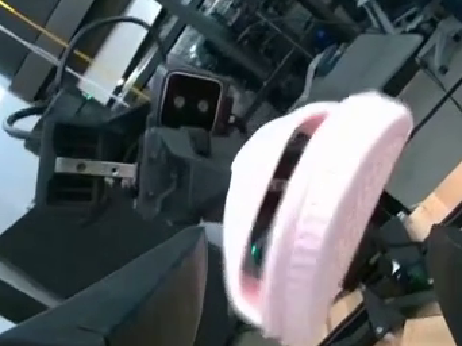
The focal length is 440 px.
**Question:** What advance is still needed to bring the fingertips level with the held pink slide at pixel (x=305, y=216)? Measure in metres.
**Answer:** 0.047

